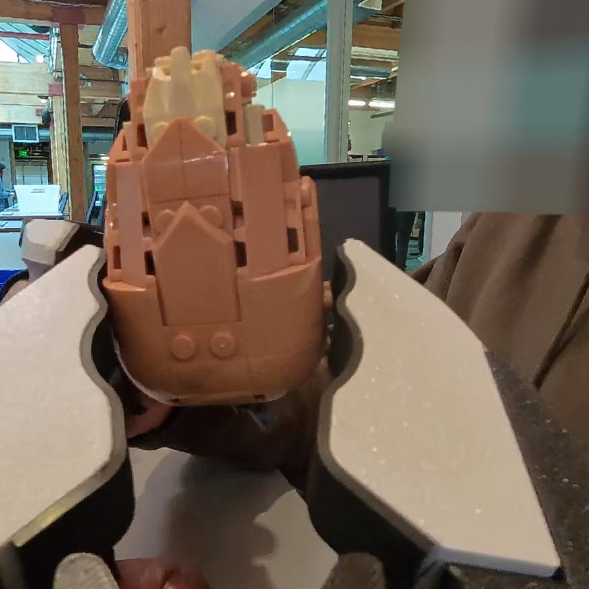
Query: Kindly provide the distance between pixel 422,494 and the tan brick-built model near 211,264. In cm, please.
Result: 5.4
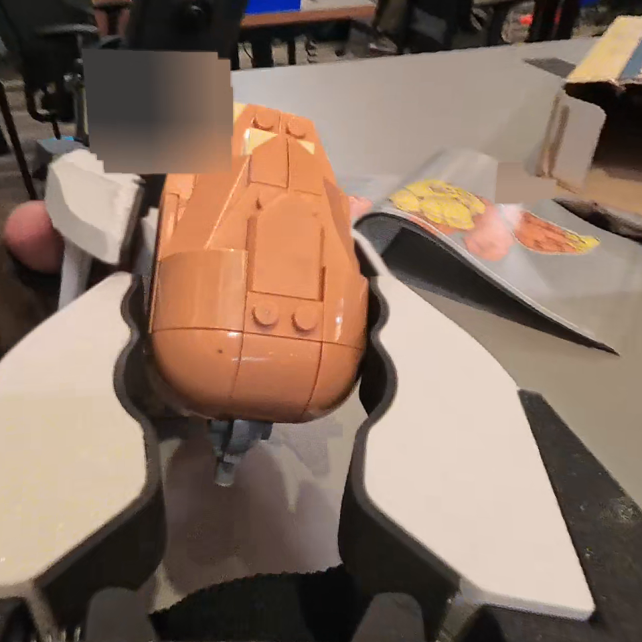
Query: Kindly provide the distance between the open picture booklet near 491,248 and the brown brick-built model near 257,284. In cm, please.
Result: 25.6
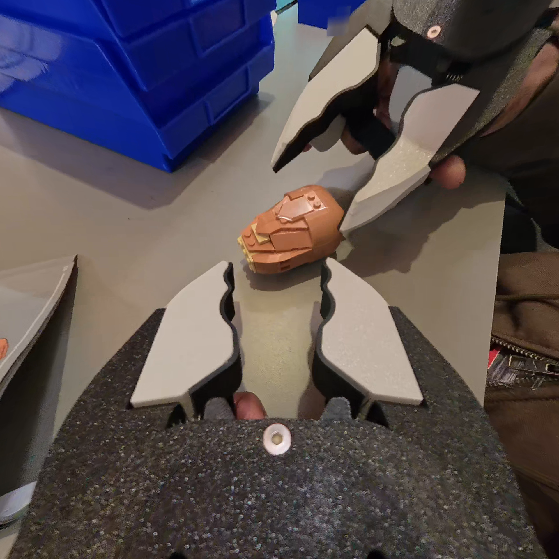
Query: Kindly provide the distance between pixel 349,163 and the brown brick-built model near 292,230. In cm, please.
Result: 15.2
